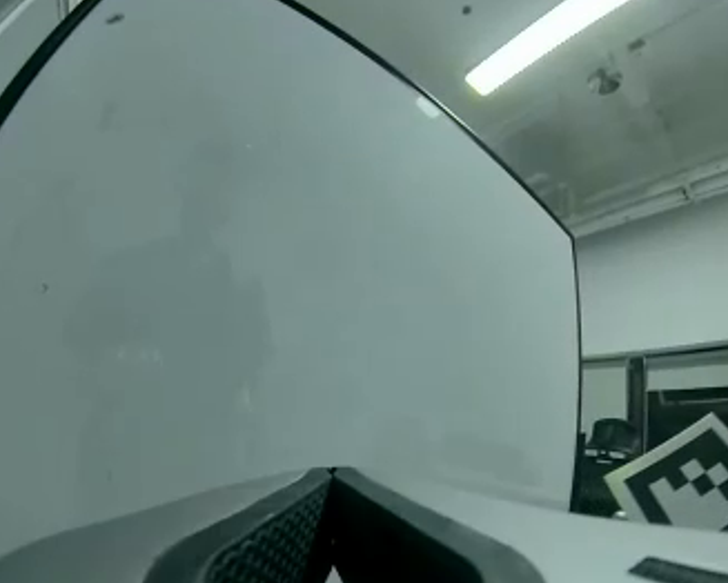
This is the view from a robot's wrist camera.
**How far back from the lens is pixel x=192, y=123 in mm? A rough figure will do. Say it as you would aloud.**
two hundred ninety millimetres

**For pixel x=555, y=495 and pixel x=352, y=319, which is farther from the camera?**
pixel x=555, y=495

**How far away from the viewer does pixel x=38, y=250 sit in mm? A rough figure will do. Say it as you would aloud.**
one hundred eighty-nine millimetres

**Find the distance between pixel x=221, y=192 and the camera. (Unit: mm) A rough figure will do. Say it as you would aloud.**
two hundred ninety-six millimetres

